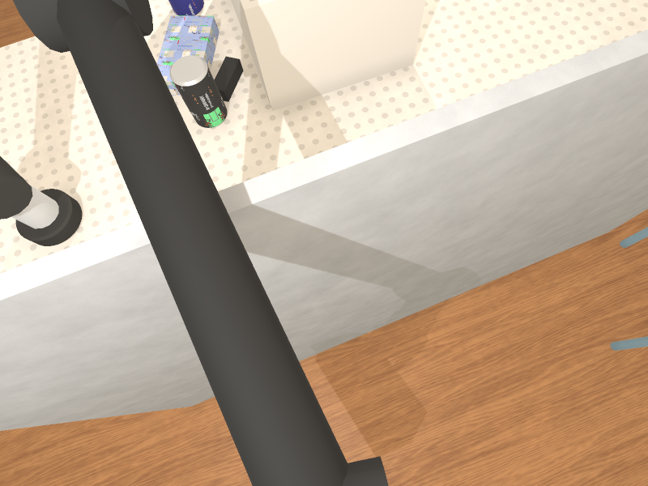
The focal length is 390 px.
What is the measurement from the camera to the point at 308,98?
2.536 feet

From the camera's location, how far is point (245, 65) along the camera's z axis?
81.5cm

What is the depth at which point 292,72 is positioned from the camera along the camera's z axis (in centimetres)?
69.9

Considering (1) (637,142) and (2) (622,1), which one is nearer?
(1) (637,142)

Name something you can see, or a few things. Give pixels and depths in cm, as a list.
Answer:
- block (228, 77): 76.5 cm
- can (198, 91): 67.0 cm

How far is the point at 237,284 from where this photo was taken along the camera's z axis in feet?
0.722

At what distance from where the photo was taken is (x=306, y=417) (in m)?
0.206

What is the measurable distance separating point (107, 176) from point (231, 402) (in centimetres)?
68.2

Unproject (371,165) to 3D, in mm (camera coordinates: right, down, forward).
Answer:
(36, -59, 296)

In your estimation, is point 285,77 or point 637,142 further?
point 285,77

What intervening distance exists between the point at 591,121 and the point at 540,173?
98mm

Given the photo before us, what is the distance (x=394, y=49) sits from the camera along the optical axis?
0.732 metres

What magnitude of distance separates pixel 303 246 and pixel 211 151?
0.442 metres

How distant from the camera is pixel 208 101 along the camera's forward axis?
2.297ft

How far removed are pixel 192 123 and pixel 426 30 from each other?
52.2 centimetres

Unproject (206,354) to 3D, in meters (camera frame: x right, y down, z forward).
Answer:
(-0.064, 0.061, 0.212)

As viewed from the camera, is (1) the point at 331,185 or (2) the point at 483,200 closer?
(1) the point at 331,185

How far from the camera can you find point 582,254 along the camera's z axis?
141.4 cm
